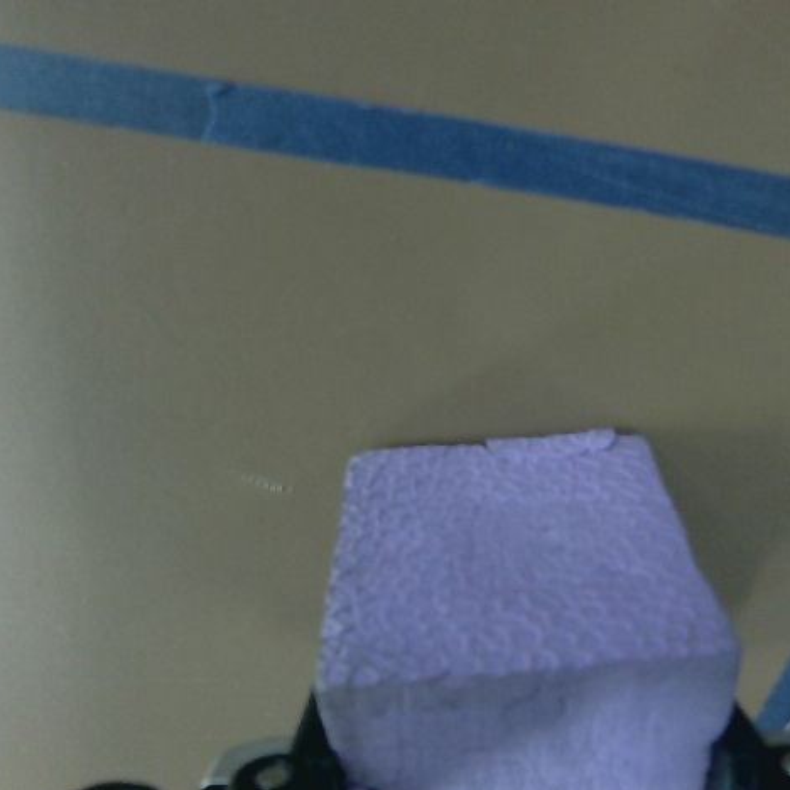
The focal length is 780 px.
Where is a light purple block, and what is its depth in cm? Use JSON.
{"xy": [532, 650], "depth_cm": 11.4}
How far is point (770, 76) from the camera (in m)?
0.12
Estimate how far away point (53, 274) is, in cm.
14.2
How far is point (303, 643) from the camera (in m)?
0.19
